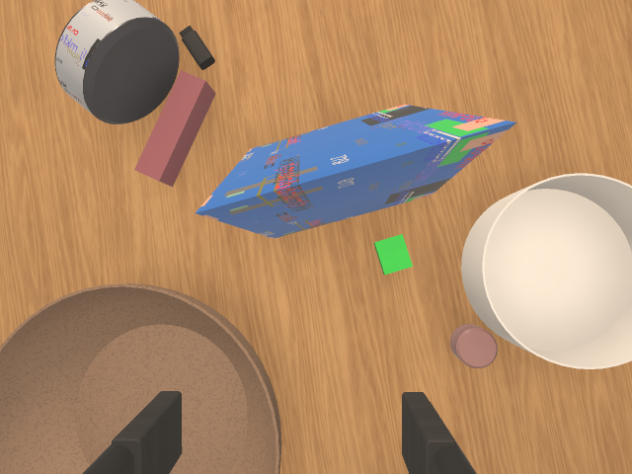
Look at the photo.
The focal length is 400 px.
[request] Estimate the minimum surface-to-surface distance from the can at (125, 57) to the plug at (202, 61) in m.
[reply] 0.012
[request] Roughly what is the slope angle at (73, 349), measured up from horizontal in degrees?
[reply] 44
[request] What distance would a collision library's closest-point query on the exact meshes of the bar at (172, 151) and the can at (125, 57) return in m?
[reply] 0.008
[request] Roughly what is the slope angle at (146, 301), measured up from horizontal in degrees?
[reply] 51
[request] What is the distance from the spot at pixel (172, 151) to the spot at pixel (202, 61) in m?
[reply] 0.081
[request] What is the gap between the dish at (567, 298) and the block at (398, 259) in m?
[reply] 0.038
